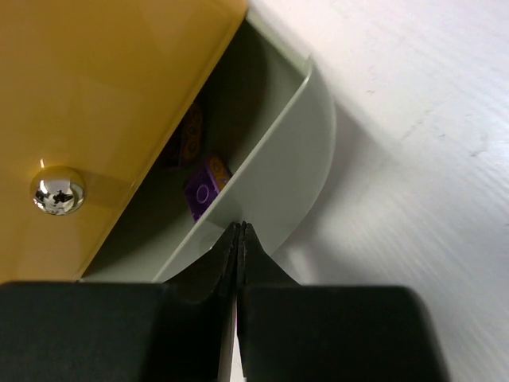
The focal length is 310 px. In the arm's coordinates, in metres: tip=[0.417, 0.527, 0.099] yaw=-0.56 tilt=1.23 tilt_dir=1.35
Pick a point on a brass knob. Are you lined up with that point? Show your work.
Brass knob: pixel (57, 191)
Where the gripper would land if it went straight down: (320, 238)
Gap right in the image ≈ -0.051 m
Gap up in the image ≈ 0.015 m
Image right, in the arm's axes = (cos(yaw), sin(yaw)) = (cos(-0.56), sin(-0.56)) = (0.847, -0.531)
Image up, in the arm's axes = (-sin(yaw), cos(yaw)) = (0.531, 0.847)
Move = gap right * image right + gap up * image up = -0.051 * (0.847, -0.531) + 0.015 * (0.531, 0.847) = (-0.035, 0.040) m
Target = tip + move = (0.417, 0.527) + (-0.035, 0.040) = (0.382, 0.567) m
Distance to move = sqrt((-0.035)^2 + 0.040^2) = 0.053 m
Lined up (within 0.02 m)? 0.053 >= 0.02, so no
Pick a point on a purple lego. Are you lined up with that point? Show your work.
Purple lego: pixel (205, 188)
Where the gripper would land if it went straight down: (320, 238)
Gap right in the image ≈ -0.066 m
Gap up in the image ≈ 0.035 m
Image right, in the arm's axes = (cos(yaw), sin(yaw)) = (cos(-0.56), sin(-0.56)) = (0.847, -0.531)
Image up, in the arm's axes = (-sin(yaw), cos(yaw)) = (0.531, 0.847)
Move = gap right * image right + gap up * image up = -0.066 * (0.847, -0.531) + 0.035 * (0.531, 0.847) = (-0.037, 0.065) m
Target = tip + move = (0.417, 0.527) + (-0.037, 0.065) = (0.380, 0.592) m
Distance to move = sqrt((-0.037)^2 + 0.065^2) = 0.075 m
Lined up (within 0.02 m)? 0.075 >= 0.02, so no
